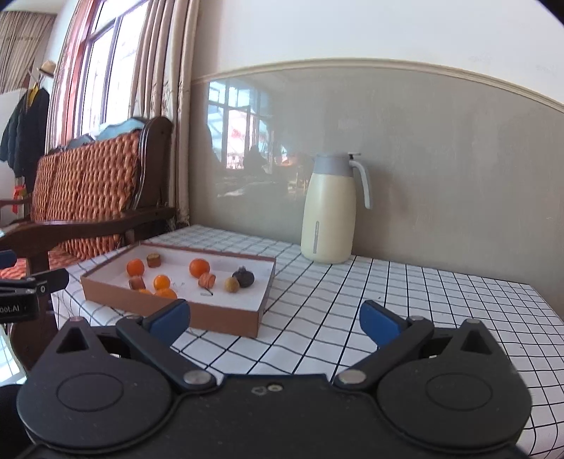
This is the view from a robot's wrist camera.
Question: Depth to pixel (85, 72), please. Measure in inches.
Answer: Around 56.1 inches

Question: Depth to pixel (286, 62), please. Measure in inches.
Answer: Around 27.8 inches

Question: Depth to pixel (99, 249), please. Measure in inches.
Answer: Around 34.6 inches

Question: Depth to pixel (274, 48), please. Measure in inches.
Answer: Around 28.6 inches

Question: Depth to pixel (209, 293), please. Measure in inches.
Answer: Around 18.8 inches

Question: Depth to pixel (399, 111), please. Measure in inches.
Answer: Around 24.0 inches

